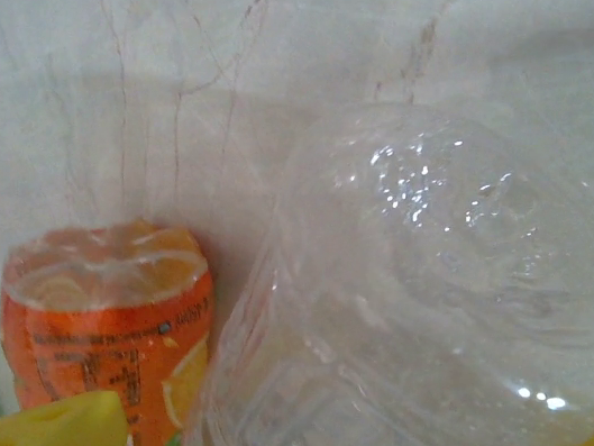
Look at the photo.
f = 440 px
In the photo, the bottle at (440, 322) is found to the right of the gripper.
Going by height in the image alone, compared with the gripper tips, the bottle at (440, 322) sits higher.
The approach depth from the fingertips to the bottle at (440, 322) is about 0.02 metres.
